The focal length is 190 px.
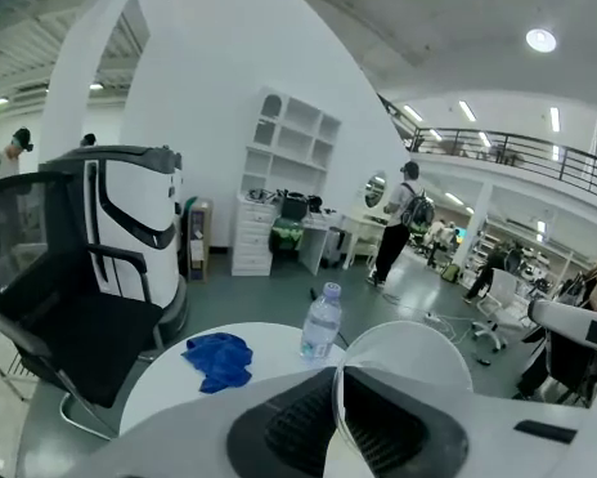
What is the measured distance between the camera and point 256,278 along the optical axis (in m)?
1.971

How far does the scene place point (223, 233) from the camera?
2.288 metres

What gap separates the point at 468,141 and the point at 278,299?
19.361ft

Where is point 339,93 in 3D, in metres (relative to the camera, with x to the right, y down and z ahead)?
(0.424, -1.840, 2.180)

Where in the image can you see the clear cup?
(416, 354)

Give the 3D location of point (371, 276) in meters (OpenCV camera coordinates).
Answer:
(1.015, 0.514, 2.560)

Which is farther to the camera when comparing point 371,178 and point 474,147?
point 474,147

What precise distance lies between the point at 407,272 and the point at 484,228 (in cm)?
222.3

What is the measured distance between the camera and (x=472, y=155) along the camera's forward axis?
12.122ft

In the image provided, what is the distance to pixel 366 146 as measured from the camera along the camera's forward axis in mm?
2609

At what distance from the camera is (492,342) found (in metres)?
1.397

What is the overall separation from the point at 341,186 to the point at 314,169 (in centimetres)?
52.3

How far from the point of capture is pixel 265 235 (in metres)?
1.905

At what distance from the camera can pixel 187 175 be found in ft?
6.352

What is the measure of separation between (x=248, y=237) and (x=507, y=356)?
314.7 centimetres

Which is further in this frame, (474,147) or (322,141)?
(474,147)

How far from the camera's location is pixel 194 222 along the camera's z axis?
1535 millimetres

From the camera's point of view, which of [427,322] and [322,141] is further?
[322,141]
